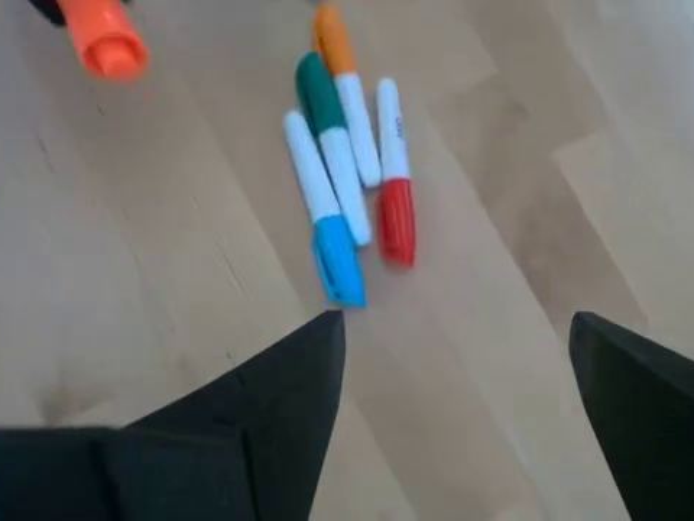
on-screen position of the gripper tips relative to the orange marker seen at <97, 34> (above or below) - below
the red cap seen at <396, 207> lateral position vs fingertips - 0.020 m left
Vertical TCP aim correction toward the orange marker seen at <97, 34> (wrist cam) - up
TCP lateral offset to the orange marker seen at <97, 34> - 0.099 m left
